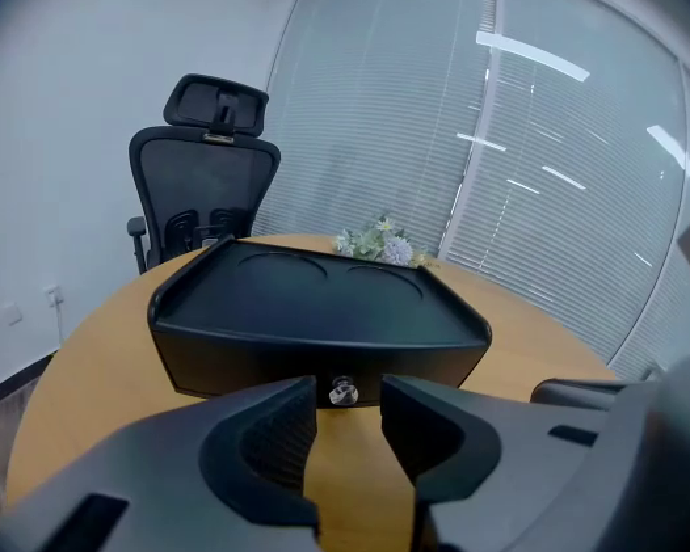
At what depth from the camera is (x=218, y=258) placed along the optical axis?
0.15m

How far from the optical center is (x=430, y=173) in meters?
0.66

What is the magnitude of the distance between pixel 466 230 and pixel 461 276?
0.23 m

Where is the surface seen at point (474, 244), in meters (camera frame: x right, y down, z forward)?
(0.479, -0.121, 0.653)

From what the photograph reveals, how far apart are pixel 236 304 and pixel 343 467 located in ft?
0.40

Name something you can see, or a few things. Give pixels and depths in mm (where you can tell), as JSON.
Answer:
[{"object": "black box", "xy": [314, 304], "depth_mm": 132}, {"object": "small metal knob", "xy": [344, 392]}, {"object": "black office chair", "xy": [203, 188], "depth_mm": 558}]

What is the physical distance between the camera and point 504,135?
1.633 ft

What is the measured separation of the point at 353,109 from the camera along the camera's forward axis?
695 mm

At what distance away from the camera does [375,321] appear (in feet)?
0.42

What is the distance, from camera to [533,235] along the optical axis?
0.54m

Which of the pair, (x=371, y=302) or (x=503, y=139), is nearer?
(x=371, y=302)

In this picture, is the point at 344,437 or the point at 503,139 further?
the point at 503,139

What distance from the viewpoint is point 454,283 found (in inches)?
17.80

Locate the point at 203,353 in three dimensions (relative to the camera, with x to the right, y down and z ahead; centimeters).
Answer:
(-7.7, 4.1, 9.1)

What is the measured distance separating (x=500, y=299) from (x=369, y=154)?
27.65 inches

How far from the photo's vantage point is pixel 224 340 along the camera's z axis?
89mm

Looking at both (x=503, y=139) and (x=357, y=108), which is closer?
(x=503, y=139)

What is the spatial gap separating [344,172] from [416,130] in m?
0.34
